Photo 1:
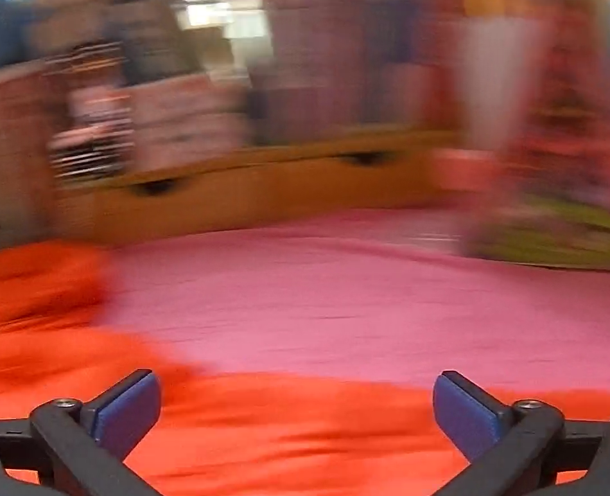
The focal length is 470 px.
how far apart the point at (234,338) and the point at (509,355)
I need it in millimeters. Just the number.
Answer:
186
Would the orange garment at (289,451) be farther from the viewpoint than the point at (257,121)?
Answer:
no
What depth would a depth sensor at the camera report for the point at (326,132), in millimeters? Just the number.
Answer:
524
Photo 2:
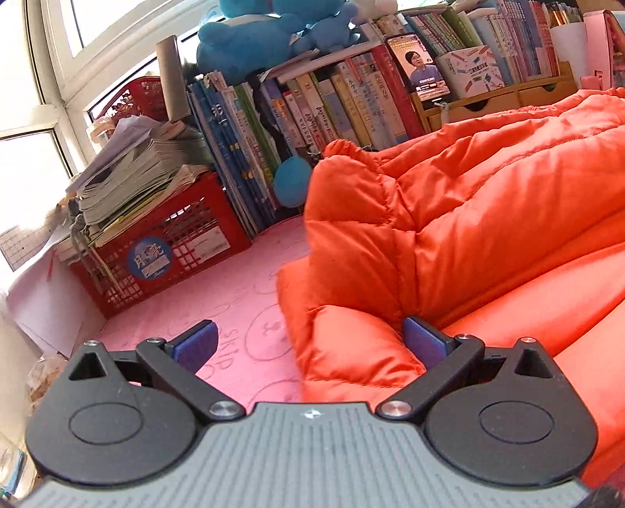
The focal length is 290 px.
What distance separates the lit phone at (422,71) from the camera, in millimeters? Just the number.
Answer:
431
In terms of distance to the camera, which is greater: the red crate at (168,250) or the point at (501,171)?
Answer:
red crate at (168,250)
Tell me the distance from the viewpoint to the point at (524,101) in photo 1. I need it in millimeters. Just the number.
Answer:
351
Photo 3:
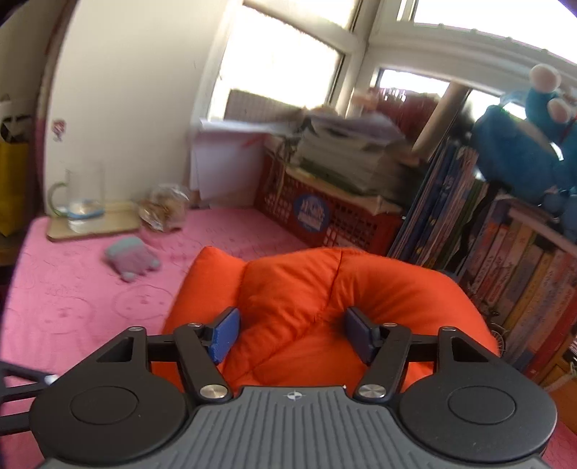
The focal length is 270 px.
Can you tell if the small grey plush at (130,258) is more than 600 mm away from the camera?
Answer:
no
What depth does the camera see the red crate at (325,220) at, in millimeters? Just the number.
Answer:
527
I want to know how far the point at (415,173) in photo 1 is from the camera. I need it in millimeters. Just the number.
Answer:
530
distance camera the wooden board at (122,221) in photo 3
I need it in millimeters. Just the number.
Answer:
399
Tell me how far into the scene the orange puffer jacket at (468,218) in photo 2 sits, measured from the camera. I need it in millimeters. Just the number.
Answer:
135
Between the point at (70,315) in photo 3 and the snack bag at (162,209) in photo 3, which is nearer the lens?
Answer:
point at (70,315) in photo 3
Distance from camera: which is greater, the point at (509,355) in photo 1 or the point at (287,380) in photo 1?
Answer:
point at (509,355) in photo 1
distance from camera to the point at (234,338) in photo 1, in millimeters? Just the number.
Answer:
333
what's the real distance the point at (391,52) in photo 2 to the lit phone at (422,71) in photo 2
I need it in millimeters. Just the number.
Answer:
66
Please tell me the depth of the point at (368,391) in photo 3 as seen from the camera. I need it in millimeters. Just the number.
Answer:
57
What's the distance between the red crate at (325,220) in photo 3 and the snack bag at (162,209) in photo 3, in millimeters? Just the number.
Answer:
301
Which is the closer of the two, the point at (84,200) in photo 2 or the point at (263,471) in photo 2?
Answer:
point at (263,471) in photo 2
